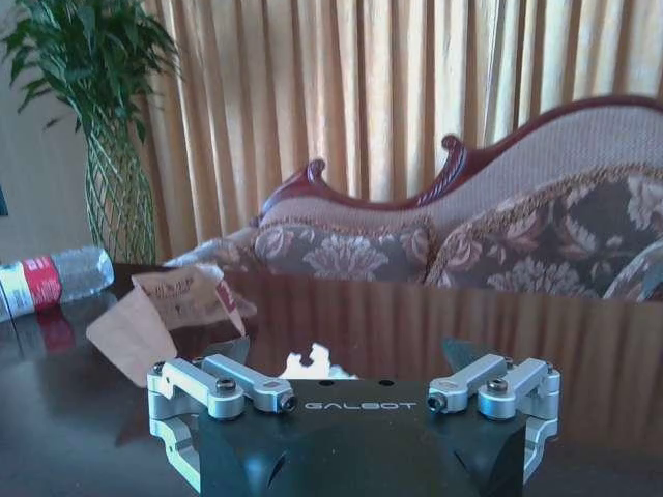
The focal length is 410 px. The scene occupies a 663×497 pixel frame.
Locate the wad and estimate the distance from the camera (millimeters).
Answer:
[319,367], 352 millimeters

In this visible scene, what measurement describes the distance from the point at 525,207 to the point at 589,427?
116.4 centimetres

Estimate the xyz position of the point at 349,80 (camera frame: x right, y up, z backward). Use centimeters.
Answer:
(11.9, 90.7, -214.1)

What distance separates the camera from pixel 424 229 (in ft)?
4.864

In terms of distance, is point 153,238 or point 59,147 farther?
point 59,147

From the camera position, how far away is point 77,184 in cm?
267.7

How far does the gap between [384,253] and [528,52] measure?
123.7 centimetres

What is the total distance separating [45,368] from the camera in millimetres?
370

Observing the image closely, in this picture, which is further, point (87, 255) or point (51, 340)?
point (87, 255)

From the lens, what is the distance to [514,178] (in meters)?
1.465

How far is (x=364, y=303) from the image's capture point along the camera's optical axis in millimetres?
467

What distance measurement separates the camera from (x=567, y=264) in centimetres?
123.8

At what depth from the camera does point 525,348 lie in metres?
0.352

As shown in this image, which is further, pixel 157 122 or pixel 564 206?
pixel 157 122

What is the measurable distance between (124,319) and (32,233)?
2629 mm

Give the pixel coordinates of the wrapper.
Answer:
[167,312]

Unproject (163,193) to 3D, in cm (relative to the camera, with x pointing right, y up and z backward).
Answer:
(-110.5, 39.4, -272.6)

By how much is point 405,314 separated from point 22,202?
2.706m

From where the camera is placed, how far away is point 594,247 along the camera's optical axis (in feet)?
3.975
